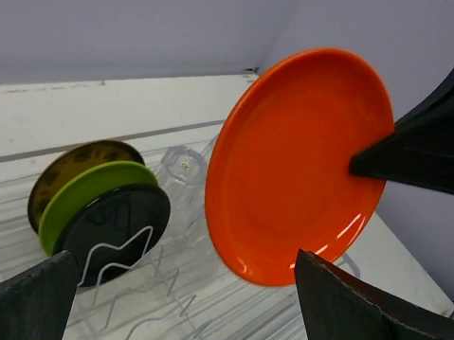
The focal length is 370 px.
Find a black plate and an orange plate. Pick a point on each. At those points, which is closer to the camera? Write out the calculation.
Black plate: at (122, 211), depth ~ 39.4 cm
Orange plate: at (282, 192), depth ~ 24.6 cm
Comparison: 24.6 < 39.4
Closer: orange plate
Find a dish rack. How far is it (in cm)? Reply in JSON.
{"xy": [160, 338], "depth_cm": 45.1}
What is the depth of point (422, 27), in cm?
71.2
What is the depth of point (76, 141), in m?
0.575
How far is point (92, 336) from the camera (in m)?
0.419
